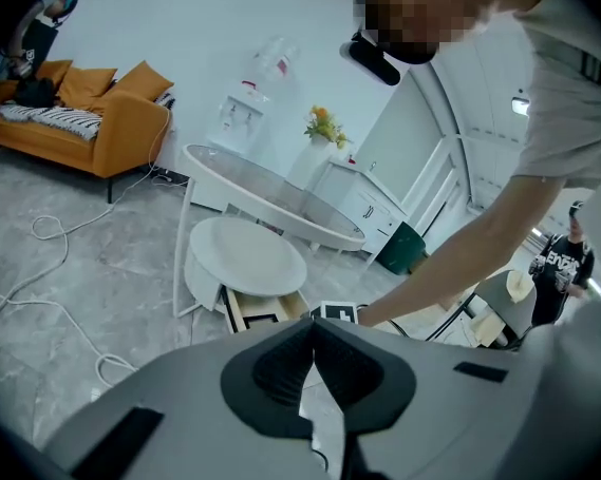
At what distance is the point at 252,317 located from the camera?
444 millimetres

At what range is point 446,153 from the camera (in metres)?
1.983

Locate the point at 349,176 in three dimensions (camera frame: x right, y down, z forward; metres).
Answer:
(0.391, -0.518, 1.211)

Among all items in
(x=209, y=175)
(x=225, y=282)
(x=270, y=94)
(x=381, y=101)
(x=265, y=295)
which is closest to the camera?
(x=209, y=175)

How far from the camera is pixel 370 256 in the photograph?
1.876 metres

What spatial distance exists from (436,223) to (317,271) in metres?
4.012

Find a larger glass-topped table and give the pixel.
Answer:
(276,193)

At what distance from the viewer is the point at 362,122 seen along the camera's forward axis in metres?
1.338

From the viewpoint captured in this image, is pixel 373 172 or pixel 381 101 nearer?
pixel 381 101

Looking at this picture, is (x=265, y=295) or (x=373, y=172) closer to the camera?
(x=265, y=295)

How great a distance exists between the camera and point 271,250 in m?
0.638

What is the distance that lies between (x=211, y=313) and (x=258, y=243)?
31.0 cm

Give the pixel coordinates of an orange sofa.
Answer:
(129, 135)

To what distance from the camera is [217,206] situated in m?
1.070

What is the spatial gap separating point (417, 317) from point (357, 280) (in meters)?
0.790

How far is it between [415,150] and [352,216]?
182.4 centimetres

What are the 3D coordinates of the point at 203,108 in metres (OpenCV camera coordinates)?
(-0.741, -0.976, 0.892)

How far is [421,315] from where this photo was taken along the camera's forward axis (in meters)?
1.338

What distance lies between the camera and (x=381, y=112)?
132.1 centimetres
